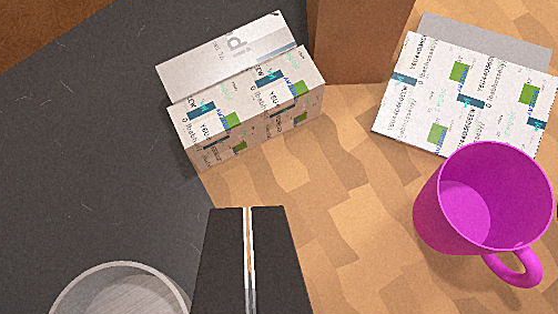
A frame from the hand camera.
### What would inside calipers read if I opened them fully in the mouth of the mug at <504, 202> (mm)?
70mm

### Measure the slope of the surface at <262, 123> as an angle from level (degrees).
90°

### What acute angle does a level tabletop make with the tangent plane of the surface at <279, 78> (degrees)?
0°

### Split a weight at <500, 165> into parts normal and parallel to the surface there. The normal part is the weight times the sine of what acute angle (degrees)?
3°

